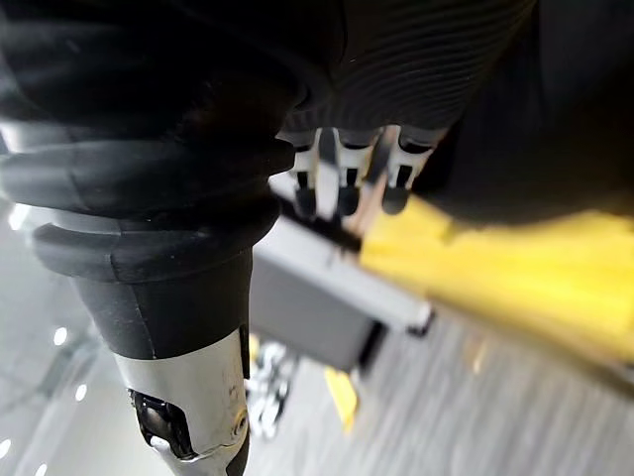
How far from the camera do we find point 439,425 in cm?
91.5

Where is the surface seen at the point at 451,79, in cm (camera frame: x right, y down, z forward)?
(3.6, -4.3, 7.6)

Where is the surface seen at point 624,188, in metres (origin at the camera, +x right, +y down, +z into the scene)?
(0.143, -0.028, 0.133)

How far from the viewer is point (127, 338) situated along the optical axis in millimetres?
64

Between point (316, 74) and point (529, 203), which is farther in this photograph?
point (529, 203)

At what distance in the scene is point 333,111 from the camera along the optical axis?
85mm

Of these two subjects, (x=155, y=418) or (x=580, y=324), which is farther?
(x=580, y=324)

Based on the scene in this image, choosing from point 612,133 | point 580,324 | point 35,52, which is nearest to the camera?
point 35,52

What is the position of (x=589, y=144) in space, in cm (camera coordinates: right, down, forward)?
(12.6, -4.7, 13.3)

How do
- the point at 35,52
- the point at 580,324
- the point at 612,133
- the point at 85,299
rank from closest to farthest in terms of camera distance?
the point at 35,52, the point at 85,299, the point at 612,133, the point at 580,324

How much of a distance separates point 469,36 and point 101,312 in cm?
9.6

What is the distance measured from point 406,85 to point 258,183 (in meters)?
0.047

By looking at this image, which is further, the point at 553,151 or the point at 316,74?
the point at 553,151

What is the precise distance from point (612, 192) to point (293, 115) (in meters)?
0.157

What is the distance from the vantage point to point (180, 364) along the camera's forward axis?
0.069 metres

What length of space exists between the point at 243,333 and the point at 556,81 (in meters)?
0.172

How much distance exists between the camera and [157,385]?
0.071 meters

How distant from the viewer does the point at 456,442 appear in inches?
34.45

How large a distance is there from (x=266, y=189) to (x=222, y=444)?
7.4cm

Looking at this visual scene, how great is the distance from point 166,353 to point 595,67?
7.39 inches

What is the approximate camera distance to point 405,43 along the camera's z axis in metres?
0.061

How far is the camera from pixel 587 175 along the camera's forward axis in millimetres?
139

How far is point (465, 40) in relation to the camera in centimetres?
6.3
